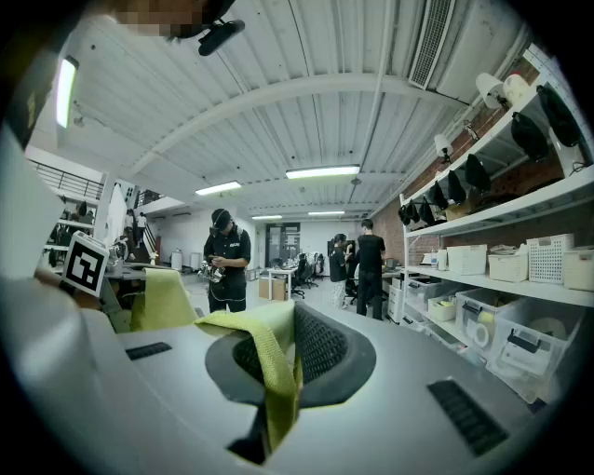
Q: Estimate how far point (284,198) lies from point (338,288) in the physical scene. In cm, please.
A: 311.7
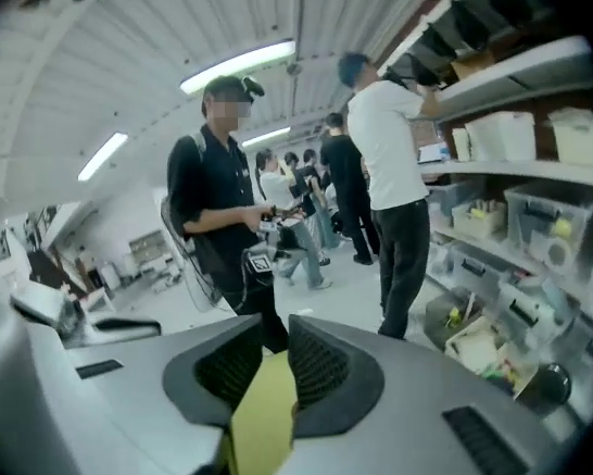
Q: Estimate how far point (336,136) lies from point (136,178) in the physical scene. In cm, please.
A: 467.1
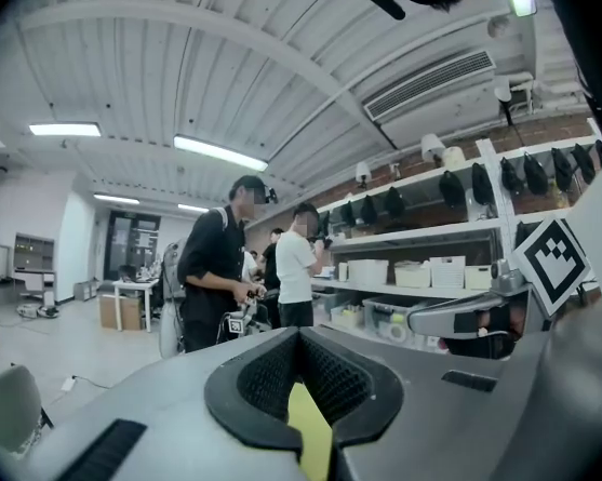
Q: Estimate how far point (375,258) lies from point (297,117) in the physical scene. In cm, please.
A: 194.5
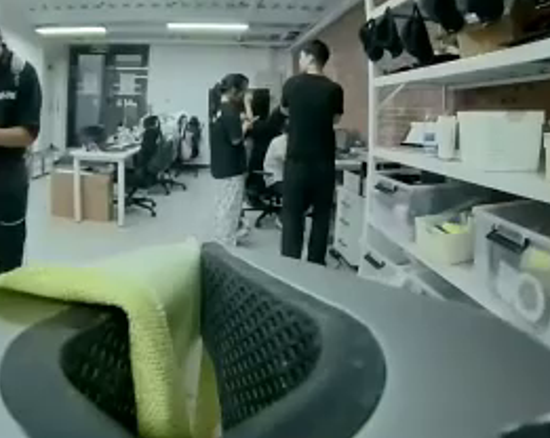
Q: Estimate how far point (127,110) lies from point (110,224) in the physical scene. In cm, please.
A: 209.6
